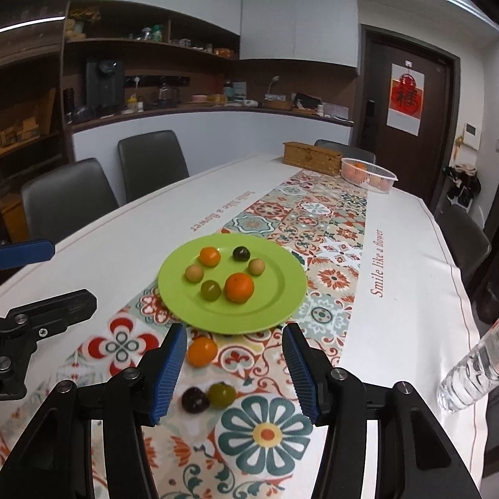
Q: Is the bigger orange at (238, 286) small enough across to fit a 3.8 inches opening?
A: Yes
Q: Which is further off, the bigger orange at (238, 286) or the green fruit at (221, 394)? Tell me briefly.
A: Farther: the bigger orange
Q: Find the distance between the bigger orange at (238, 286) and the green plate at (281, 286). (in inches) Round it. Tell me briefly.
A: roughly 3 inches
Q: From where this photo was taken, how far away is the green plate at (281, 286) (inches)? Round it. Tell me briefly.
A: 14 inches, roughly.
